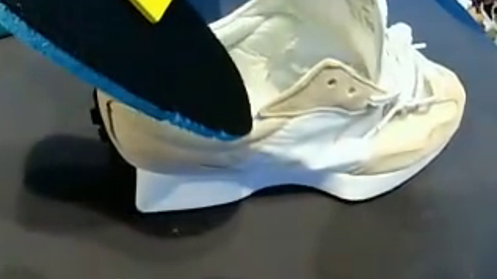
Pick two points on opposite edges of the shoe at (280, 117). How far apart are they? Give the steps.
Actual size ≈ 14.0 cm
Opposite edges: (218, 21), (330, 193)
Size in the image = sqrt((330 - 218)^2 + (193 - 21)^2) = 205 px
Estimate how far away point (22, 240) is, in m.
0.20
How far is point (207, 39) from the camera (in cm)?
15.1
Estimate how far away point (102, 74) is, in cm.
7.6
